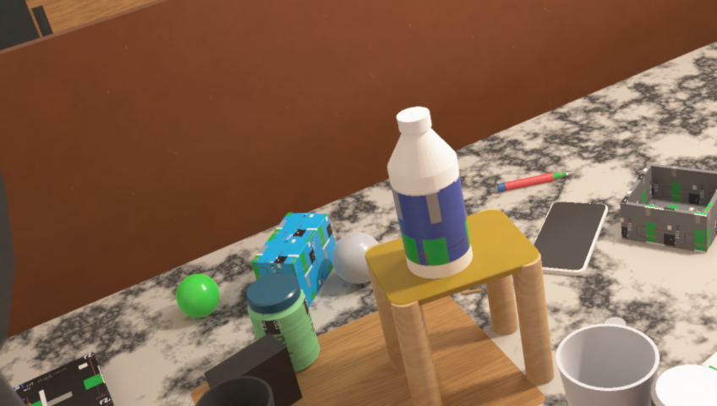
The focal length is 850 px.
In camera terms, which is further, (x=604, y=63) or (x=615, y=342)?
(x=604, y=63)

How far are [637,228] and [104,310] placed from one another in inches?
28.35

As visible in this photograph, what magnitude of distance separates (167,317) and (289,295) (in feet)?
0.886

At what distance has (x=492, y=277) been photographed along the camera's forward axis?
0.814m

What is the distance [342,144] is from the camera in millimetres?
1420

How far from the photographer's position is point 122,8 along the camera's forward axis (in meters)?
2.230

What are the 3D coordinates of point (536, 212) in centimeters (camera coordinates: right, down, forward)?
(24.6, 1.3, 117.5)

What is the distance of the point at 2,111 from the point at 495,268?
2.411ft

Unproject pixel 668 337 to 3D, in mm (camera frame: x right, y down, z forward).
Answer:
(332, 145, 912)

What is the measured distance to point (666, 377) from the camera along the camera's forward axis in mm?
697

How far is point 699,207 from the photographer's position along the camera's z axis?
1102 millimetres

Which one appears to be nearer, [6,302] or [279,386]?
[6,302]

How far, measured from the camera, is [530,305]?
839 mm

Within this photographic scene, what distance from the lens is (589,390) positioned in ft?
2.363

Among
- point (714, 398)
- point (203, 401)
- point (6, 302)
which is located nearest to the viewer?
point (6, 302)

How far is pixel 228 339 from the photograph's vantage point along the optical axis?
106.7 cm

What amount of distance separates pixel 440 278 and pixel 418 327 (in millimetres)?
52
